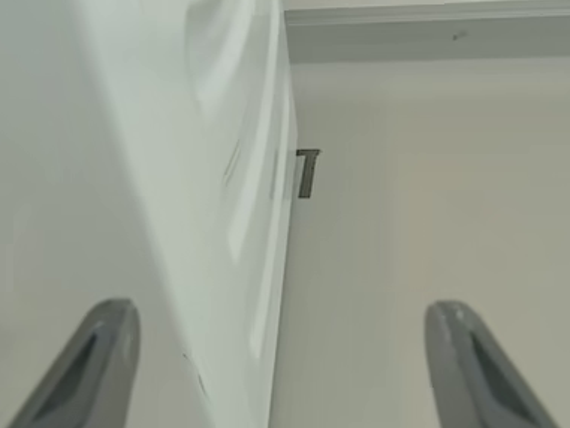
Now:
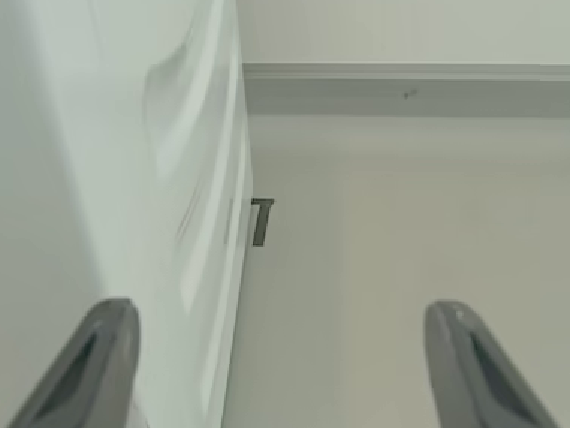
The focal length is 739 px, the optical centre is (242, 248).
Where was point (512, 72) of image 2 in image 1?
[568, 6]
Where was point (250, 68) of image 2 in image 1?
[292, 15]
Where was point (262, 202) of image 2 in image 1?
[308, 153]
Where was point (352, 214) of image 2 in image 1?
[401, 161]
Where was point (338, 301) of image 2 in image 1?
[389, 251]
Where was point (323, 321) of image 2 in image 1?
[374, 271]
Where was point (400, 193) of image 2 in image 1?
[451, 138]
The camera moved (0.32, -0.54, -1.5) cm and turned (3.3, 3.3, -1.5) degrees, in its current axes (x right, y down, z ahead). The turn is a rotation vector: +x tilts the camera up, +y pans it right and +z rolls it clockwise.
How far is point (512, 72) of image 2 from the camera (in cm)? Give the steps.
Same point in image 1: (568, 6)
Lens distortion: small
Without the rotation = (568, 6) rotated by (-3.3, -3.3, 1.5) degrees = (519, 65)
Shift in x = 519 - 512 = 7 px, too small to triangulate
Depth ≈ 79.9 cm
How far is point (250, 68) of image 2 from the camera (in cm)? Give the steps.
Same point in image 1: (292, 15)
Lens distortion: small
Without the rotation = (292, 15) rotated by (-3.3, -3.3, 1.5) degrees = (254, 62)
Shift in y = 62 - 68 = -6 px, too small to triangulate
Depth ≈ 82.6 cm
